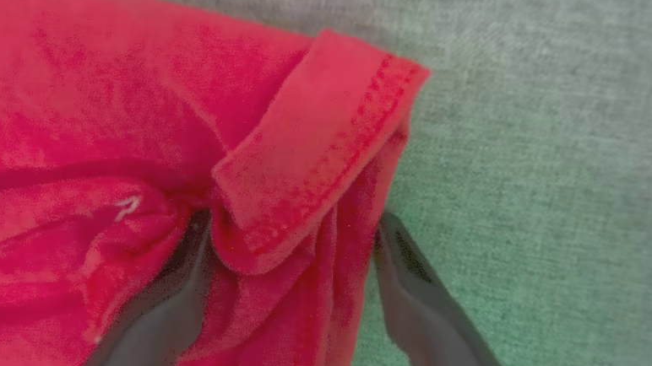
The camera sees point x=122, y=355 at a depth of 0.065m.
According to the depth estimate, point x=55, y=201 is 0.086m from the camera.
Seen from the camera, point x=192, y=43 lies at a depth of 0.079m.
